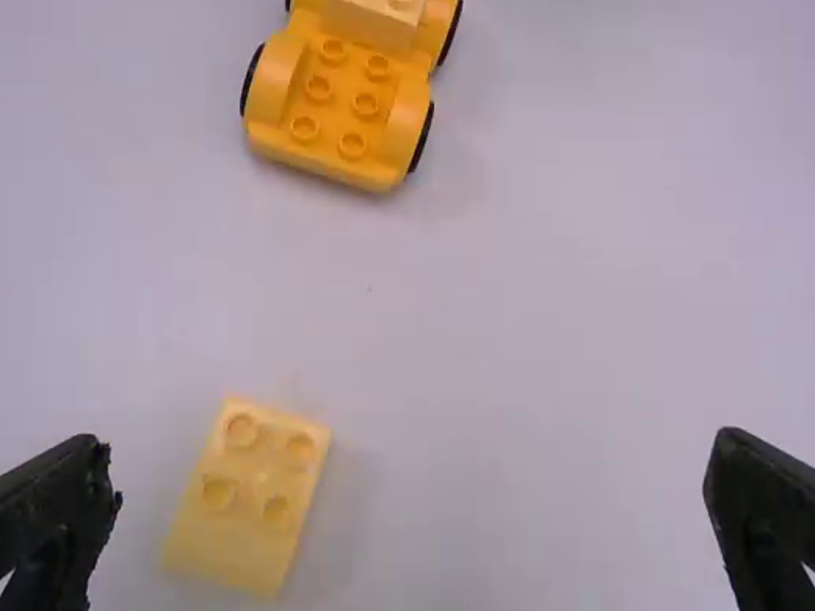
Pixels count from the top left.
Input: Quick one: left or right to back the gripper off from the paler yellow block at column 243, row 508?
(A) left (B) right
Output: B
Input: Tell me the move, in the camera's own directions (left/right, up/down, forward/back), that brings the paler yellow block at column 243, row 508 to where the yellow car at column 334, row 102 is.
(A) 2 centimetres right / 11 centimetres down / 5 centimetres forward (B) 2 centimetres right / 11 centimetres up / 5 centimetres forward
Output: B
